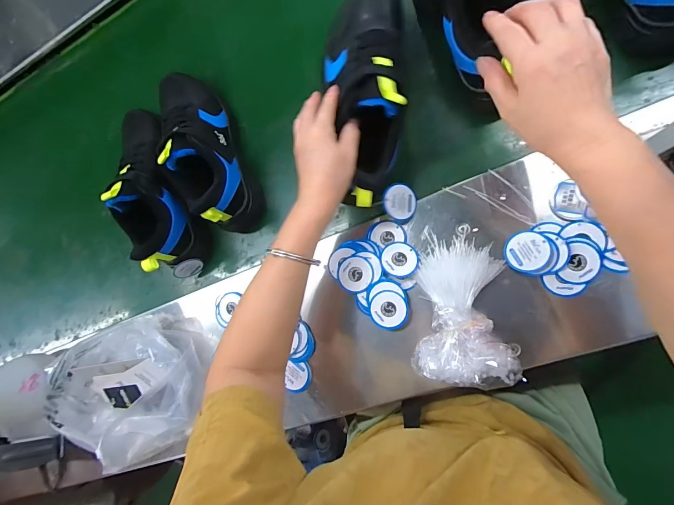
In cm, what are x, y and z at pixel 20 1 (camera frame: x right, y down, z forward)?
(-69.2, -54.8, 74.3)

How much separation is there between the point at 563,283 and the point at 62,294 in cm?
85.0

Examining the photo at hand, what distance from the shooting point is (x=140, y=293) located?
2.021 feet

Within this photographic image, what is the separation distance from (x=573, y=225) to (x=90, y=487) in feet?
3.978

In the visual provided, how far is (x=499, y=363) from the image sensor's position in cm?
38.0

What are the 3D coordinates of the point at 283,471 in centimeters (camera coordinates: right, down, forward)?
(-4.4, 17.7, 27.5)

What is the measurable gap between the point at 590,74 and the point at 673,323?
0.195 m

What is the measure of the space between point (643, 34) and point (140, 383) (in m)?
0.783

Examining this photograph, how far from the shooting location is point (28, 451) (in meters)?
0.559

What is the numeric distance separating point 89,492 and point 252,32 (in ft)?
3.743

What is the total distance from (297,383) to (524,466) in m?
0.286

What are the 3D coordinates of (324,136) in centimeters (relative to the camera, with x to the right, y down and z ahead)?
(-1.3, -12.6, 37.0)

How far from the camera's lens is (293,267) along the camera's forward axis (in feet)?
1.258

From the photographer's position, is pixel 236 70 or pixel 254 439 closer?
pixel 254 439

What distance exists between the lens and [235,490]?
9.39 inches

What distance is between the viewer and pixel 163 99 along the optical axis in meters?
0.540

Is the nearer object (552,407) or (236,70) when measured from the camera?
(552,407)

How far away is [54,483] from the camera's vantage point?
58.9cm

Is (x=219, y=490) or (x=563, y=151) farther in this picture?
(x=563, y=151)

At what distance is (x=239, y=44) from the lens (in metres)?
0.559

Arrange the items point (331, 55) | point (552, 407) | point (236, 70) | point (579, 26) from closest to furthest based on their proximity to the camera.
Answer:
point (579, 26)
point (331, 55)
point (552, 407)
point (236, 70)

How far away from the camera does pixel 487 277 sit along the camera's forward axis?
39.7 cm

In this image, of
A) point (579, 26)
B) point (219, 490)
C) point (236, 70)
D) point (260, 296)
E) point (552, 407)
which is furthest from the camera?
point (236, 70)
